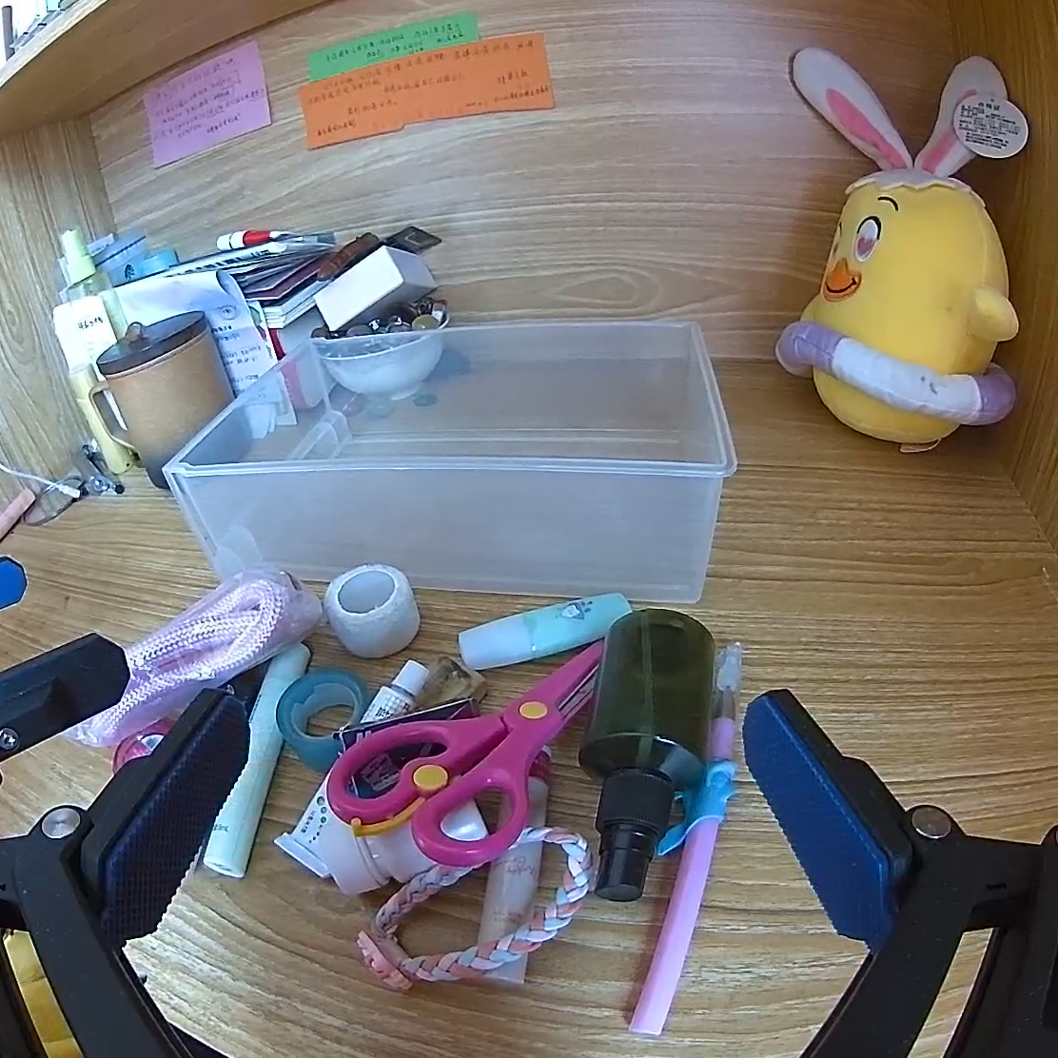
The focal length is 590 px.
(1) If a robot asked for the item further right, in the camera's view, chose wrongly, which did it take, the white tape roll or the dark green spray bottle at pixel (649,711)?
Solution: the white tape roll
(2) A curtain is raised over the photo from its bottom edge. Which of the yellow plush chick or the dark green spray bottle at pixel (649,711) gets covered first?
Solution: the dark green spray bottle
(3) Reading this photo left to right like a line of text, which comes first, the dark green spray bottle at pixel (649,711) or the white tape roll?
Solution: the white tape roll
